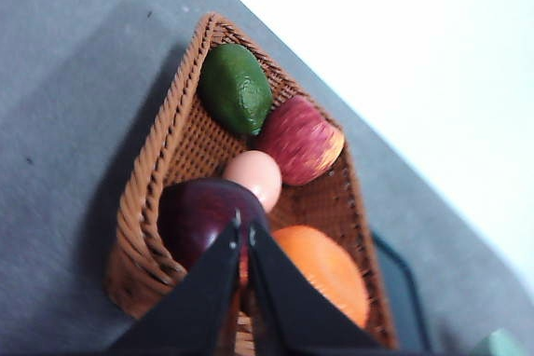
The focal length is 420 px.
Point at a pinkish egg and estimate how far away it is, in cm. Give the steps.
Pixel: (254, 174)
Edge pixels: (234, 157), (279, 193)
Size in the image = sqrt((279 - 234)^2 + (193 - 157)^2) = 58 px
Real size: about 4.2 cm
Depth = focal length * real size / size in the image = 420 * 4.2 / 58 = 30.4 cm
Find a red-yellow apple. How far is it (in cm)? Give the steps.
Pixel: (301, 141)
Edge pixels: (269, 114), (326, 171)
Size in the image = sqrt((326 - 269)^2 + (171 - 114)^2) = 81 px
Real size: about 7.0 cm
Depth = focal length * real size / size in the image = 420 * 7.0 / 81 = 36.3 cm
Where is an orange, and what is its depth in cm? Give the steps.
Pixel: (324, 267)
Edge pixels: (287, 226), (369, 308)
Size in the image = sqrt((369 - 287)^2 + (308 - 226)^2) = 116 px
Real size: about 6.8 cm
Depth = focal length * real size / size in the image = 420 * 6.8 / 116 = 24.6 cm
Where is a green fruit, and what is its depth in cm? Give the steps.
Pixel: (236, 89)
Edge pixels: (213, 48), (256, 134)
Size in the image = sqrt((256 - 213)^2 + (134 - 48)^2) = 96 px
Real size: about 8.3 cm
Depth = focal length * real size / size in the image = 420 * 8.3 / 96 = 36.3 cm
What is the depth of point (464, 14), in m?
0.692
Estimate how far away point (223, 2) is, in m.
0.634
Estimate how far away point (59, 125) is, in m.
0.259
